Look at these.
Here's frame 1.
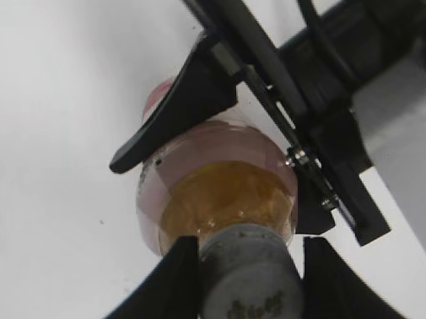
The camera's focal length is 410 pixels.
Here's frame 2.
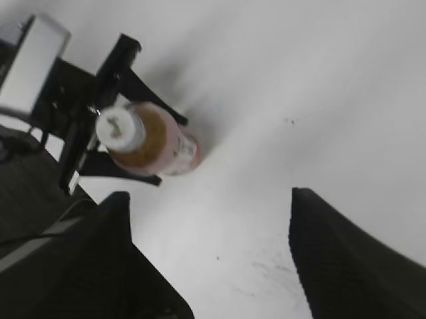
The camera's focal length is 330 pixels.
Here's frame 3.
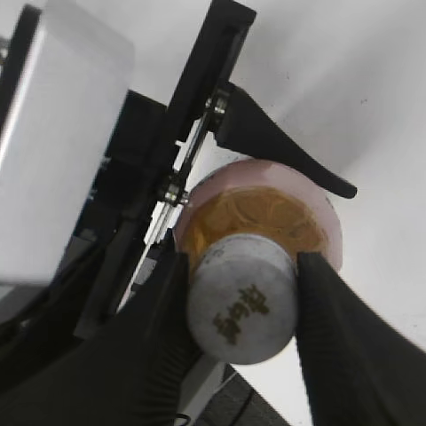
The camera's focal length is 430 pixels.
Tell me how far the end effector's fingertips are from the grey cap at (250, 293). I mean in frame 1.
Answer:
1.7cm.
